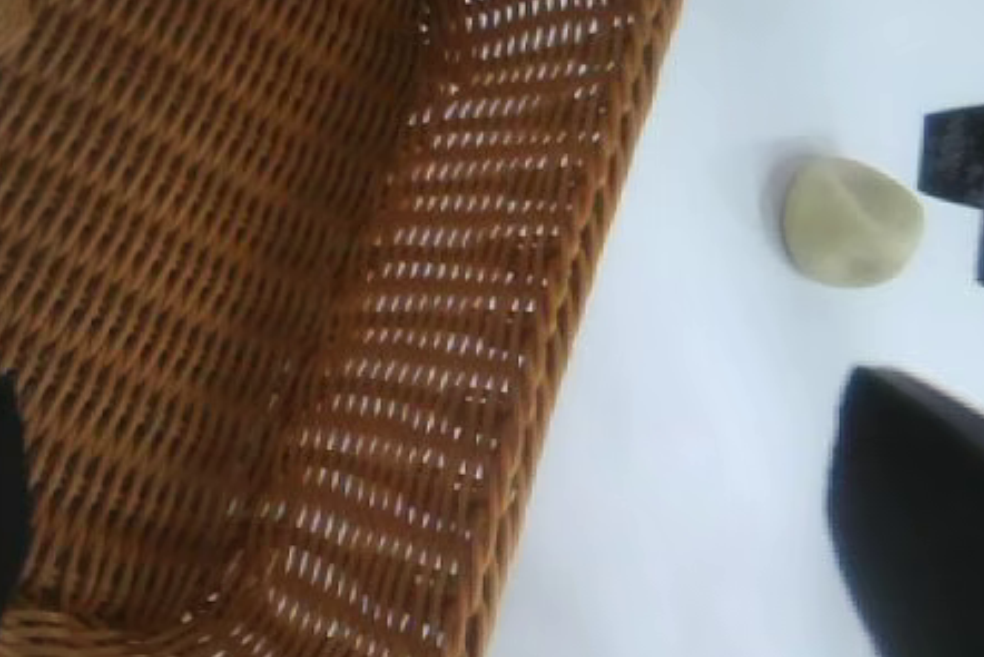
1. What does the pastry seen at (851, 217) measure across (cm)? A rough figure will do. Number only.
6
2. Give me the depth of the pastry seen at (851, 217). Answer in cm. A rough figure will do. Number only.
50
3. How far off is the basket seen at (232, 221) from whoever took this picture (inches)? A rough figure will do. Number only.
13
